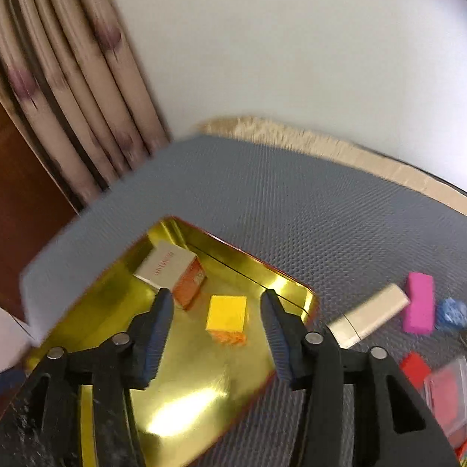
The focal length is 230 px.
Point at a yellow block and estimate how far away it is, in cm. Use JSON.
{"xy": [227, 316], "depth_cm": 17.7}
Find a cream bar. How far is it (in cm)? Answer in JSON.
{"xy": [367, 314], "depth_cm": 15.9}
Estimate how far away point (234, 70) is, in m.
0.39
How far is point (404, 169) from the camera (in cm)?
27.1
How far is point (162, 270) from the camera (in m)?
0.21
